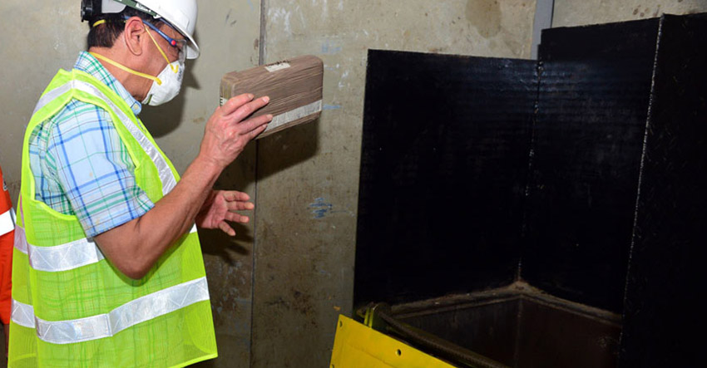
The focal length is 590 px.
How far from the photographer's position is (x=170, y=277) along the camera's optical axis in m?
1.21

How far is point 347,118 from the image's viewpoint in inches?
78.7

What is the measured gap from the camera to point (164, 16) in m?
1.20

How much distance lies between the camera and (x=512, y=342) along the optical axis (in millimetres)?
2152

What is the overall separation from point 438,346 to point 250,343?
0.84m

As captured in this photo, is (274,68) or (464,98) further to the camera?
(464,98)

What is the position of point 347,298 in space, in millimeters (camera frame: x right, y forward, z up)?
(-22, 2098, -411)

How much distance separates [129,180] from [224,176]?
0.87 metres

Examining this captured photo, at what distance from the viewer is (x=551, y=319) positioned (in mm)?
2080

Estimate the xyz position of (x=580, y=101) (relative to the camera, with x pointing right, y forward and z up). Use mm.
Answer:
(746, 1927, 271)

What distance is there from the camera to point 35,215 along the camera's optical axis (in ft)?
3.51

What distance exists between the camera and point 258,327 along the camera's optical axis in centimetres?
201

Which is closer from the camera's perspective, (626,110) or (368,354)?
(368,354)

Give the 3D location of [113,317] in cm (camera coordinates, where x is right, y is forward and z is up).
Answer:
(-46, 113, -26)

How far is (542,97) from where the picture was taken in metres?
2.03

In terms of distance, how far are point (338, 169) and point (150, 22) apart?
95 centimetres

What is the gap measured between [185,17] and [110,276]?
568mm

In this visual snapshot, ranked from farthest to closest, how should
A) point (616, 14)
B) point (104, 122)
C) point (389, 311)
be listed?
1. point (616, 14)
2. point (389, 311)
3. point (104, 122)

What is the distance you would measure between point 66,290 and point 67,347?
0.11 m

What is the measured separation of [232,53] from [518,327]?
1411mm

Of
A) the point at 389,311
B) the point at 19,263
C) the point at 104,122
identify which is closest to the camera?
the point at 104,122

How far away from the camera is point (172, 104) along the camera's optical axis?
1794 millimetres
